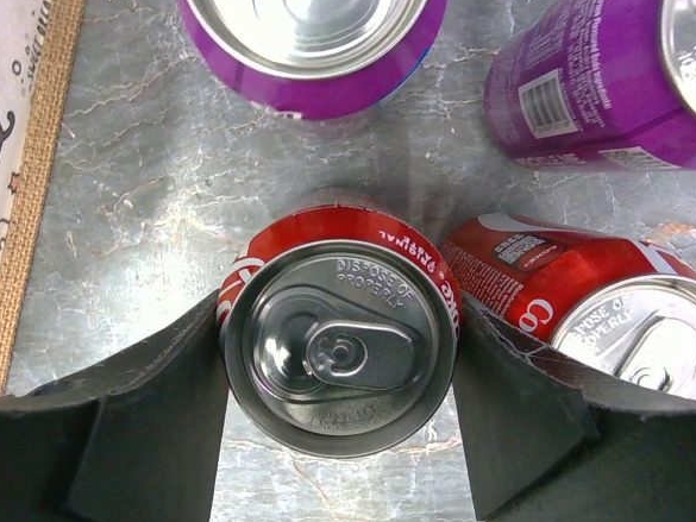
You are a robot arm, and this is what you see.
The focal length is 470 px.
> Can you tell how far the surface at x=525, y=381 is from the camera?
8.4 cm.
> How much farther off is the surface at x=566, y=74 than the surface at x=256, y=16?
3.0 cm.
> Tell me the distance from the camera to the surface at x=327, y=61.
9.7 cm.
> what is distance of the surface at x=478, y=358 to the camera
11.1 cm.
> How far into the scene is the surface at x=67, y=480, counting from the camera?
5.8 cm.
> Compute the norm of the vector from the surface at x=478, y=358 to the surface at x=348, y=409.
3.4 cm.
